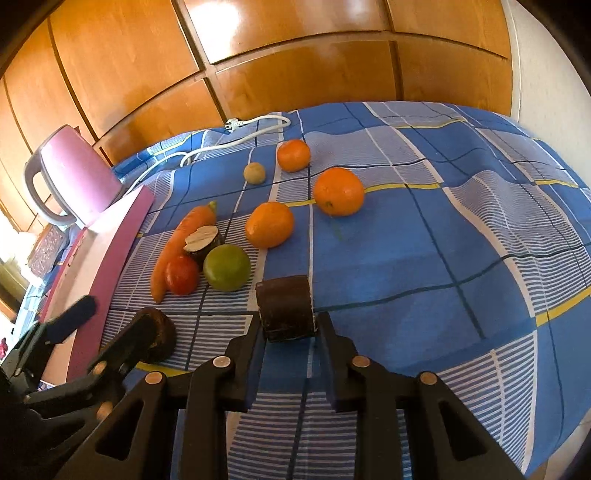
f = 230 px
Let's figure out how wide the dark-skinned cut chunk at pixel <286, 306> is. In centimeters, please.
Just about 2.7 centimeters.
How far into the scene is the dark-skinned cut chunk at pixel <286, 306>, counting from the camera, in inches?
I'd say 4.2 inches.
